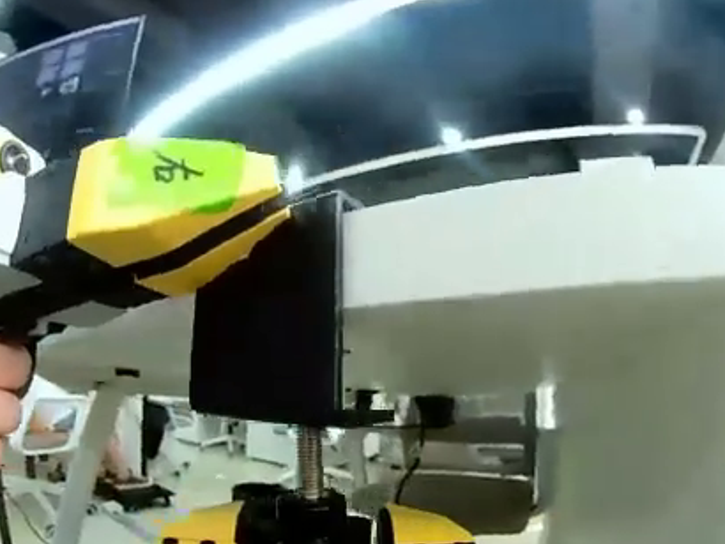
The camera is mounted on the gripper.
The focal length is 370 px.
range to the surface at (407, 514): 86 millimeters
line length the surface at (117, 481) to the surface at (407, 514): 2021 millimeters
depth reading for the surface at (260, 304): 90 millimeters
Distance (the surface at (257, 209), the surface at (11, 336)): 112 millimeters
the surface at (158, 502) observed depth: 1427 millimeters
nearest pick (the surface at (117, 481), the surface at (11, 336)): the surface at (11, 336)
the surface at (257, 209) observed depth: 84 millimeters
